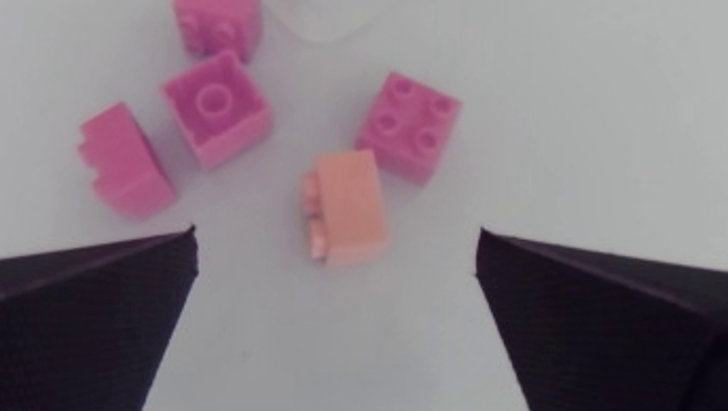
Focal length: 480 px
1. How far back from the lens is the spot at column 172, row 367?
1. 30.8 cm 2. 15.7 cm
2
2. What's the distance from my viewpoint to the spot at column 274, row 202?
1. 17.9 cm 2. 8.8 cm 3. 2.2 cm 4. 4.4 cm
1
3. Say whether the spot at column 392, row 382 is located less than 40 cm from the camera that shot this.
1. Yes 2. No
1
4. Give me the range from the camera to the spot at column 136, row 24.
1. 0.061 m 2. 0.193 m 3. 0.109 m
2
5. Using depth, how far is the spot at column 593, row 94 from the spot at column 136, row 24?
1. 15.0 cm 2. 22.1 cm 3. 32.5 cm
2
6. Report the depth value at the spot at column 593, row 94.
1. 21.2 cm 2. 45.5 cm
1
